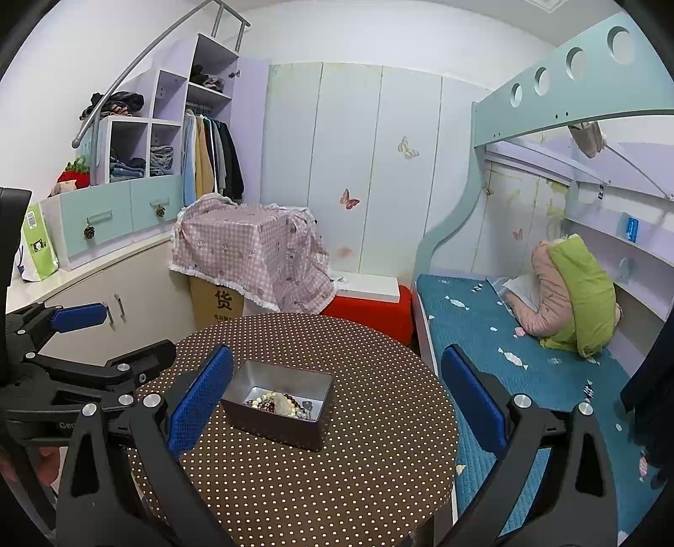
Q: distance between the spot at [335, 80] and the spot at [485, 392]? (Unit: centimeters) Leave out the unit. 183.8
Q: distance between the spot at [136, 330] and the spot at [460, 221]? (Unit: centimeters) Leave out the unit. 191.7
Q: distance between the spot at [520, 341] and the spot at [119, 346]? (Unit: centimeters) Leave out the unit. 182.1
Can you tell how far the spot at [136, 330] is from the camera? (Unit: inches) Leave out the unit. 34.3
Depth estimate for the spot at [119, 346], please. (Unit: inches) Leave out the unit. 30.3
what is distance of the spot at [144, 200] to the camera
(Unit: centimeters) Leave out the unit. 93.2
